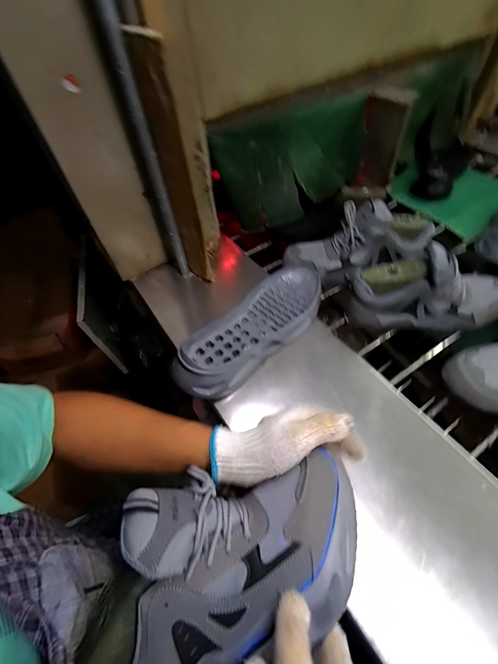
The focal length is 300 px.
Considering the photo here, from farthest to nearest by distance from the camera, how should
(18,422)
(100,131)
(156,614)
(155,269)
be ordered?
(155,269), (100,131), (18,422), (156,614)

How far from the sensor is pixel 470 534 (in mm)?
337

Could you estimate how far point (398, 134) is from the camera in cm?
65.8

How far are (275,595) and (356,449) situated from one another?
0.154 m

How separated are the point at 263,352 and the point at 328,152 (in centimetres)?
52.1

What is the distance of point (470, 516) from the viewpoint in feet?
1.139

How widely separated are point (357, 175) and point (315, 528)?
79.3 centimetres

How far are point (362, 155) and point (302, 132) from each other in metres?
0.200

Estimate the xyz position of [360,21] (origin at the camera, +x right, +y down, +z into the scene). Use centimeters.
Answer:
(25.3, -70.5, 67.0)

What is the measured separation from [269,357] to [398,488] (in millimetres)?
249

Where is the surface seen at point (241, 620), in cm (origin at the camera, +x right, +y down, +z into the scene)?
(-0.6, 23.4, 23.9)

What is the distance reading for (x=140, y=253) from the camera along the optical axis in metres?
0.602

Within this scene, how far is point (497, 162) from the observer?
0.863 metres

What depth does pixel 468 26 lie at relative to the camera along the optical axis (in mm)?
724

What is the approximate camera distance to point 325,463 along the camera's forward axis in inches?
11.71

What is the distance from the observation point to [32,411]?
0.980 ft

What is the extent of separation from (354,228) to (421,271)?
150 mm

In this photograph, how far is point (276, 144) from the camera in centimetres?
60.9

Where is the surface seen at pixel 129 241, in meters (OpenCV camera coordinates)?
(-0.237, -0.178, 0.584)

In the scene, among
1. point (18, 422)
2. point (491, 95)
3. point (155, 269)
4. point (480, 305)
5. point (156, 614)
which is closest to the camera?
point (156, 614)

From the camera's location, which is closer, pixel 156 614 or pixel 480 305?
pixel 156 614

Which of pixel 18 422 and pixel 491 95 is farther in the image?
pixel 491 95

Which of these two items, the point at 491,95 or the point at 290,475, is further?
the point at 491,95
